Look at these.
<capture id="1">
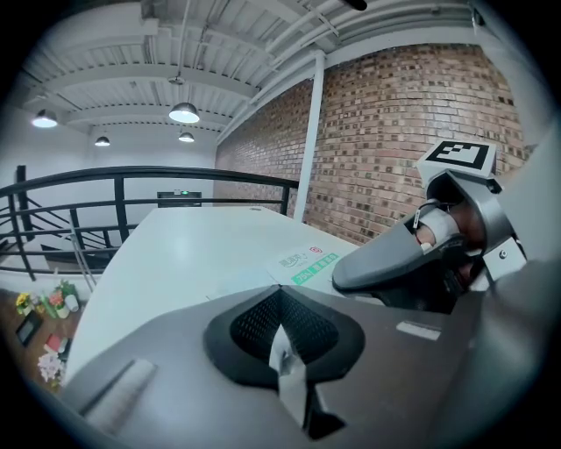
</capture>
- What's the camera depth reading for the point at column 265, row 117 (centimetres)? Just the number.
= 199
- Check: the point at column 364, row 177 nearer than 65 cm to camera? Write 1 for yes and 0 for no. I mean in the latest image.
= 0
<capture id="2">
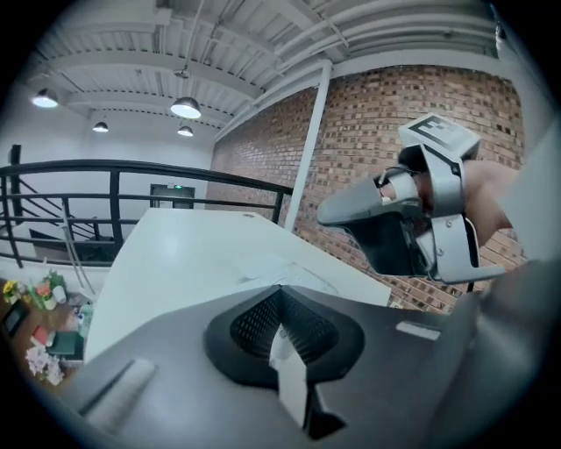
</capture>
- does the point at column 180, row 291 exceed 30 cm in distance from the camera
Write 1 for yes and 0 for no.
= 0
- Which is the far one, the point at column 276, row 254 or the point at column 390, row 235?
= point at column 276, row 254
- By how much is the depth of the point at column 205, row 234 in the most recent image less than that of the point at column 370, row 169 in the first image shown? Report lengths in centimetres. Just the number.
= 45
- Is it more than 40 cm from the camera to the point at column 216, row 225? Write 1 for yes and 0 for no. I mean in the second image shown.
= 1
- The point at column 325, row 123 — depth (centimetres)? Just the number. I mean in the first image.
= 111
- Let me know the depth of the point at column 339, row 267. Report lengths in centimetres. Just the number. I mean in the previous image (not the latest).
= 11
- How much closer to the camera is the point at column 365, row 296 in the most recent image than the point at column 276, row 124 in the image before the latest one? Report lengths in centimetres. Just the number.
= 147
